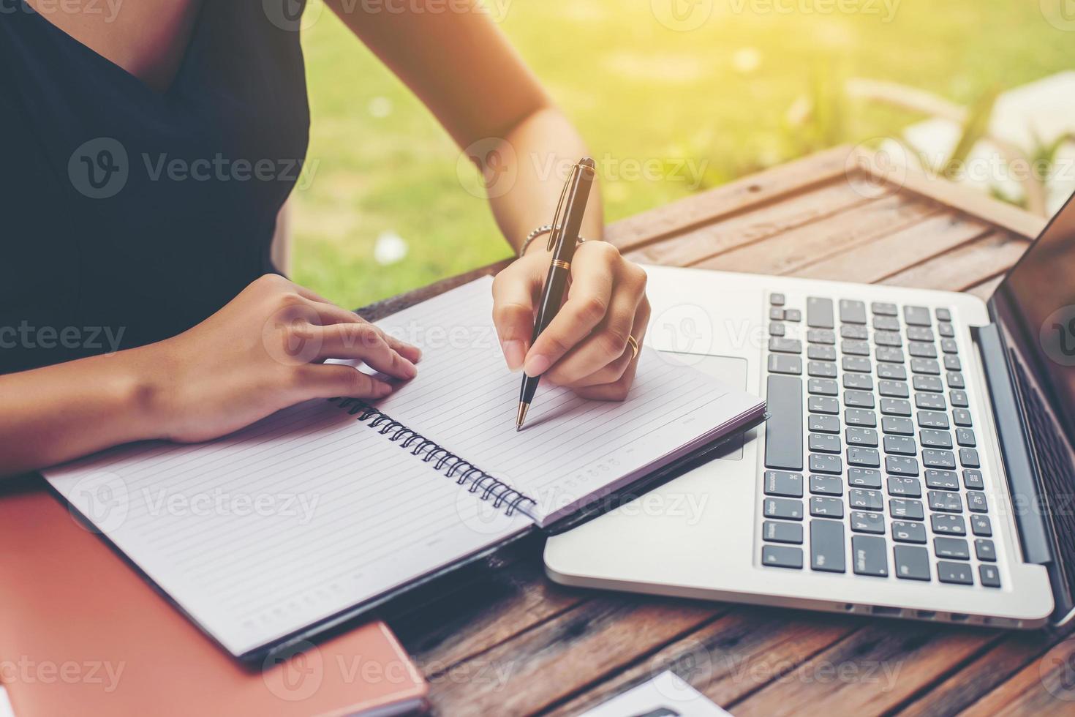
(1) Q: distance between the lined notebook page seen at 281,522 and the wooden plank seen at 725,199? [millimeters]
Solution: approx 473 millimeters
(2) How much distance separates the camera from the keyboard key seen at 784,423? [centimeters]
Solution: That's 68.5 centimeters.
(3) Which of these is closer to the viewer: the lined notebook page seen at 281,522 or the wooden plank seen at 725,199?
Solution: That's the lined notebook page.
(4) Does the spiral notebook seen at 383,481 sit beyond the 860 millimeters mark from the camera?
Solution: Nope
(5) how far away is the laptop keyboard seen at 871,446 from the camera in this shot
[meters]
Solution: I'd say 0.669 meters.
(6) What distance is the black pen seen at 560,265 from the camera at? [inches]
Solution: Maybe 27.5 inches.
